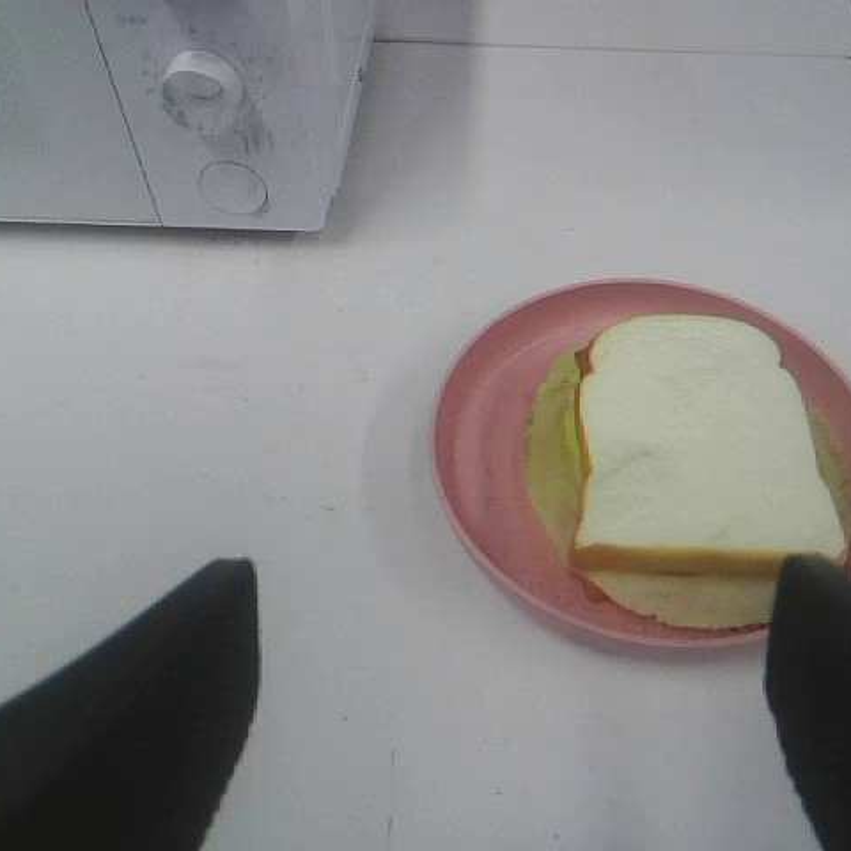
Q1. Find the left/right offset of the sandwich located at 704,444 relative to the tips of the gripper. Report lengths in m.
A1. 0.087m to the right

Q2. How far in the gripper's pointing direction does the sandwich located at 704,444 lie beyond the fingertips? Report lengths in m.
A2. 0.251m

